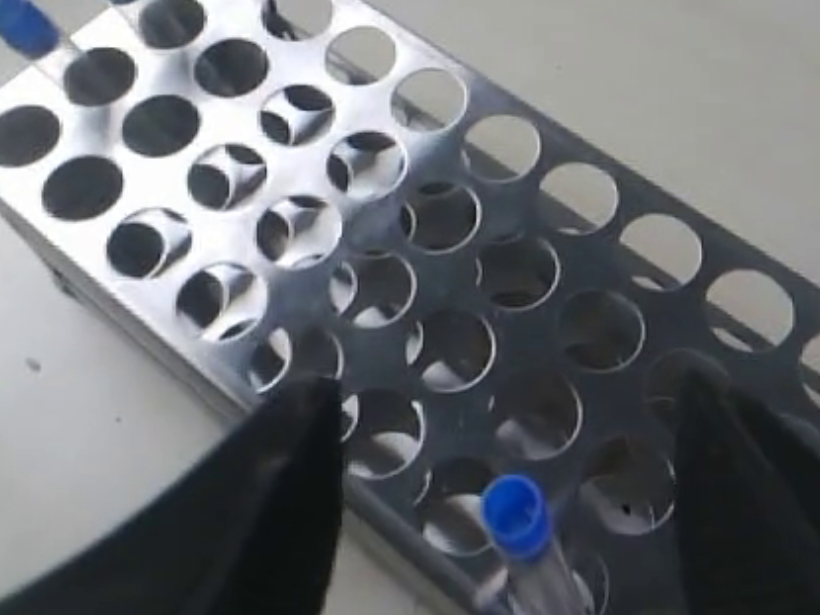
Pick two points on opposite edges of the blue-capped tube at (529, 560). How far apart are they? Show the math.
True span ≈ 1.2 cm
Edges: (507, 571), (561, 546)
Apparent span = sqrt((561 - 507)^2 + (571 - 546)^2) = 60 px
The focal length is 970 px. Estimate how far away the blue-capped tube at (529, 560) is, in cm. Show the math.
Distance = focal length * true span / apparent span = 970 * 1.2 / 60 = 19.4 cm
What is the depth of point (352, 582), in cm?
28.2
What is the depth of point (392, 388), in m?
0.225
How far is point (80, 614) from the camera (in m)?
0.067
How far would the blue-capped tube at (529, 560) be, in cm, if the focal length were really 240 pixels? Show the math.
Distance = focal length * true span / apparent span = 240 * 1.2 / 60 = 4.8 cm
